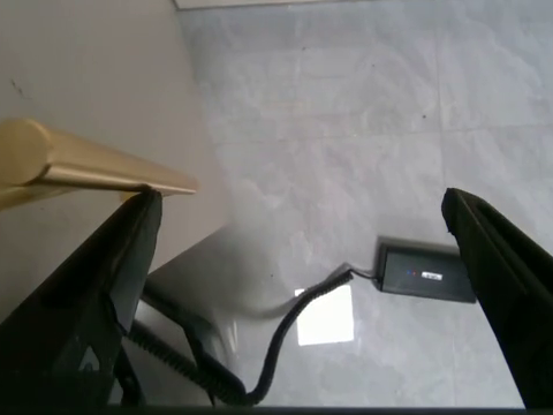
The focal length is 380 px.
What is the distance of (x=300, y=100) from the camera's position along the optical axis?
0.77 metres

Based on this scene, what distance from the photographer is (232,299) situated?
0.77m

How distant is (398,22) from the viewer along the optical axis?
2.554 ft

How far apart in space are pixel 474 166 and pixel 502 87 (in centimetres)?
18.1

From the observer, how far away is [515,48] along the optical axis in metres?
0.79

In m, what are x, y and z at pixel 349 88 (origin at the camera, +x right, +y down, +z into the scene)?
(0.150, -0.246, 0.776)

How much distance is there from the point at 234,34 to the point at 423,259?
0.59 meters

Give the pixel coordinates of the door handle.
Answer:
(58, 161)

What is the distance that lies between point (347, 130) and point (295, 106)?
11.7 cm

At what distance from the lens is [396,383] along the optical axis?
0.80 m

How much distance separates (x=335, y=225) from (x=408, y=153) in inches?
8.40

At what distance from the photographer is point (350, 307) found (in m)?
0.78

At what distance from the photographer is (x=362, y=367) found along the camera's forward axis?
31.16 inches

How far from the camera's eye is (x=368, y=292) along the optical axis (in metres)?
0.78

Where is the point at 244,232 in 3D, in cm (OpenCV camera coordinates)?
(-6.4, 4.9, 75.5)
